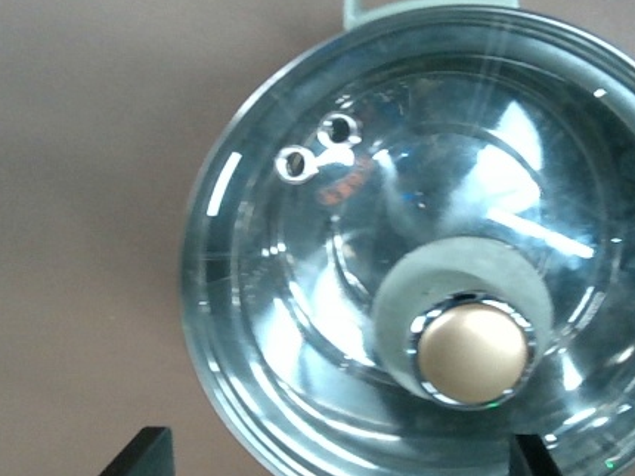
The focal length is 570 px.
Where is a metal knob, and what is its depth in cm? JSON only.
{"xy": [473, 351], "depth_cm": 19.0}
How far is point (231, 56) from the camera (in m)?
0.354
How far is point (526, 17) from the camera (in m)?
0.220
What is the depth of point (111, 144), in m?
0.371
